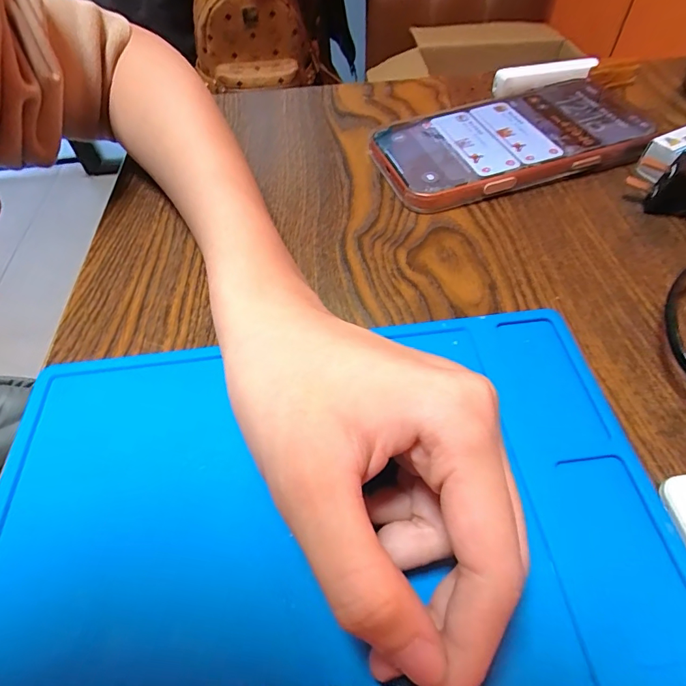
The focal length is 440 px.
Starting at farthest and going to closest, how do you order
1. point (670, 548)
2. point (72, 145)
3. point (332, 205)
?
point (72, 145) → point (332, 205) → point (670, 548)

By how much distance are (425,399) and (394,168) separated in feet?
0.623

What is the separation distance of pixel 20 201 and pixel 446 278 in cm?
208.6

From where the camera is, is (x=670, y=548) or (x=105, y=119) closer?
(x=670, y=548)

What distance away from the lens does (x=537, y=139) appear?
26.2cm

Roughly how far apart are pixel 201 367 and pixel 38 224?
2024mm

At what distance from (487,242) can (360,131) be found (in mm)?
132

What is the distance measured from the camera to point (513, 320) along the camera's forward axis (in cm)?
19.4

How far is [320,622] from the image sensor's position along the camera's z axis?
131 millimetres

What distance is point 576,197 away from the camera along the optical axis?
0.247 metres

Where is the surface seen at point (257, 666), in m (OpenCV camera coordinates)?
(-0.024, 0.092, 0.124)

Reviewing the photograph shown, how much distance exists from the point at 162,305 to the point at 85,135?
5.77 inches

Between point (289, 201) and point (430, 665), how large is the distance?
0.230 meters

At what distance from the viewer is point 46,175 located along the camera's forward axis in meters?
1.683

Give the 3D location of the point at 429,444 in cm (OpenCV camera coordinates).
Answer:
(2.1, 2.5, 10.6)

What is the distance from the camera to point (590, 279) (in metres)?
0.211

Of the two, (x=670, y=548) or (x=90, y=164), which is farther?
(x=90, y=164)

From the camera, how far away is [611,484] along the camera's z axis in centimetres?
15.0

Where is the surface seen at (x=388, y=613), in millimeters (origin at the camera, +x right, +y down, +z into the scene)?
(10, 59, 95)

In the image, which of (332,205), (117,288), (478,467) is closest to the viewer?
(478,467)

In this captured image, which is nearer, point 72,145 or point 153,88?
point 153,88

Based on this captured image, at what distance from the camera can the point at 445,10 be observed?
0.963 meters

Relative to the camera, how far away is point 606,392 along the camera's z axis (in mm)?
174
